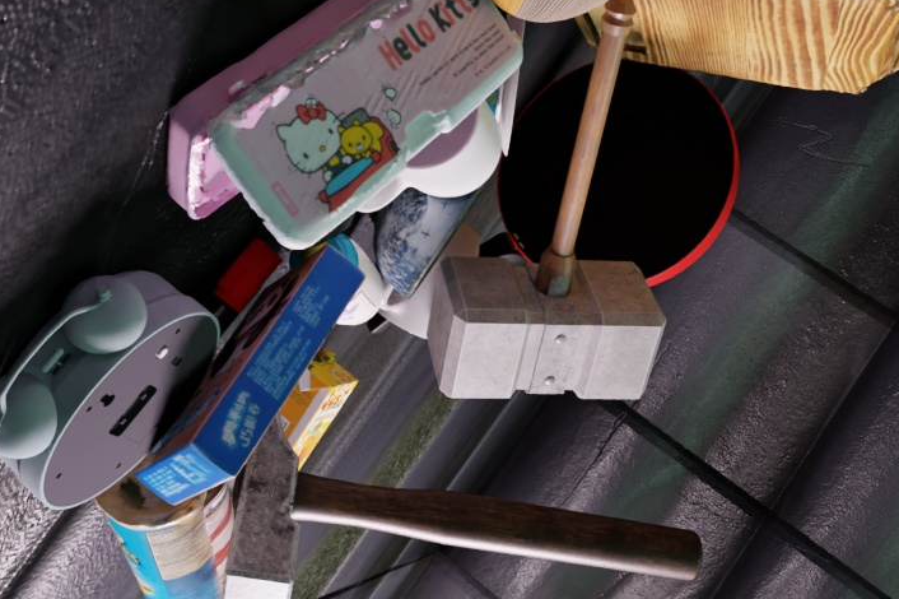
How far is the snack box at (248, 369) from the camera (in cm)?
68.0
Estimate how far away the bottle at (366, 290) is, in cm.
78.5
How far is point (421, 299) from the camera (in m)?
0.908
